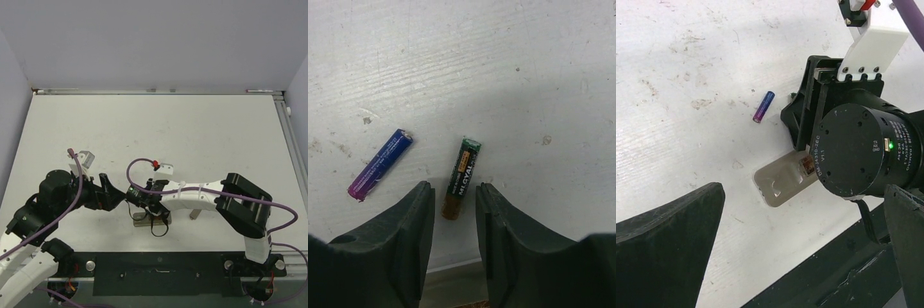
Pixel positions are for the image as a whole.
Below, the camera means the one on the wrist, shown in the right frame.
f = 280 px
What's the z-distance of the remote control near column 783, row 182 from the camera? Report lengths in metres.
About 0.332 m.

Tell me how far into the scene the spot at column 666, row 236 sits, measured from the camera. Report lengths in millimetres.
About 98 mm.

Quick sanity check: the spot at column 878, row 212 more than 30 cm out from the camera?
Yes.

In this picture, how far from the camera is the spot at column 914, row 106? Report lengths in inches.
About 18.4 in.

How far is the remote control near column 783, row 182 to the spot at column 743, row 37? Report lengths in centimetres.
About 18.8 cm.

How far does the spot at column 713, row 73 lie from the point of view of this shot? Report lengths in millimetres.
About 338 mm.

